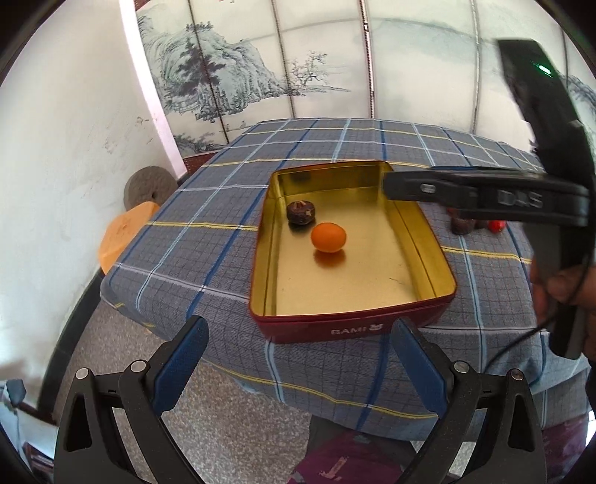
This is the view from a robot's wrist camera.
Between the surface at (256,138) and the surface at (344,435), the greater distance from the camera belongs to the surface at (256,138).
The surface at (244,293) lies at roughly 24.5 cm from the camera.
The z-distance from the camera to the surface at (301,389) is 21.2 cm.
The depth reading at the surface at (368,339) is 19.1 cm.
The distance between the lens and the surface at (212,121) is 128.3 cm.
